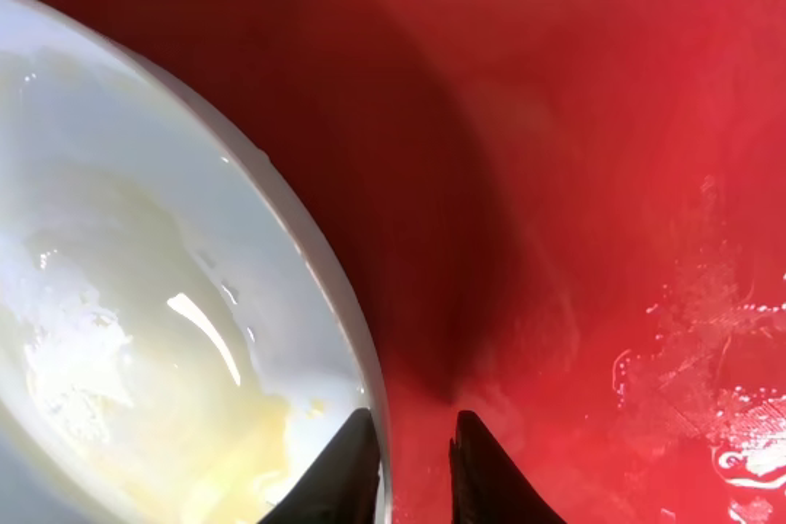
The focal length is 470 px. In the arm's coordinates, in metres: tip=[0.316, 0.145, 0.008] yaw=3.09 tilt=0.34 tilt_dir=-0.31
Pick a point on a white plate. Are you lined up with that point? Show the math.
White plate: pixel (165, 370)
Where the gripper would land: (433, 389)
Offset right in the picture ~ -0.075 m
Offset up in the picture ~ -0.008 m (as if seen from straight overhead; perspective puts the point's pixel above the landing spot)
Picture right, in the arm's axes = (cos(yaw), sin(yaw)) = (cos(3.09), sin(3.09)) = (-0.999, 0.052)
Picture up, in the arm's axes = (-sin(yaw), cos(yaw)) = (-0.052, -0.999)
Move = offset right * picture right + offset up * picture up = -0.075 * (-0.999, 0.052) + (-0.008) * (-0.052, -0.999) = (0.075, 0.004) m
Target = tip + move = (0.316, 0.145) + (0.075, 0.004) = (0.391, 0.149) m
Distance to move = sqrt(0.075**2 + 0.004**2) = 0.075 m
Lined up (within 0.02 m)? 0.075 >= 0.02, so no
